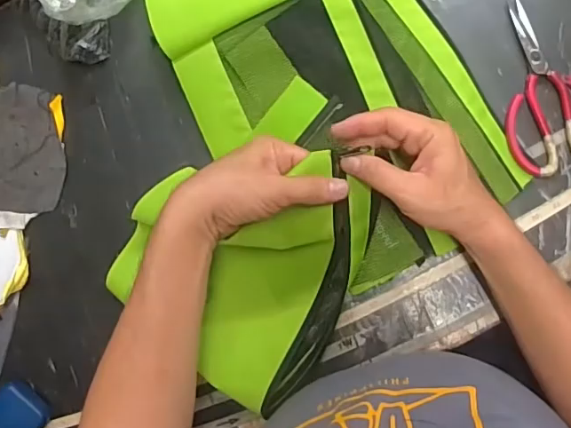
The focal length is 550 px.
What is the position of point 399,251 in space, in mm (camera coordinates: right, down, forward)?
(106, 37, 502)

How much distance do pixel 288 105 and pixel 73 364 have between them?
0.358 meters

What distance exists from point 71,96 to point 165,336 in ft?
1.063

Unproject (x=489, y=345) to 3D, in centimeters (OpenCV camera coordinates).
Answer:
(20.7, 14.2, 52.7)

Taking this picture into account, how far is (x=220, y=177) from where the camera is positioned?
0.425 metres

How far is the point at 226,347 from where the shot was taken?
0.508m

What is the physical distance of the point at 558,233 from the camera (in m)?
0.485

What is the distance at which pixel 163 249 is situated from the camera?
1.381 feet

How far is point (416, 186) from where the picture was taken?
433 mm

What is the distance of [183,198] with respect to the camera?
42.4 cm

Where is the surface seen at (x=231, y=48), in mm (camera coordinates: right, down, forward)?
(-54, -163, 520)

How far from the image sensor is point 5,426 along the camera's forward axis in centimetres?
51.8

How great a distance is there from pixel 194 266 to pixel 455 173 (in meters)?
0.222

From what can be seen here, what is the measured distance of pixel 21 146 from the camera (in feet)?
1.856

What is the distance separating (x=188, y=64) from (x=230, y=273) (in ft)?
0.696

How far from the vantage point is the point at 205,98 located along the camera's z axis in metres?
0.528
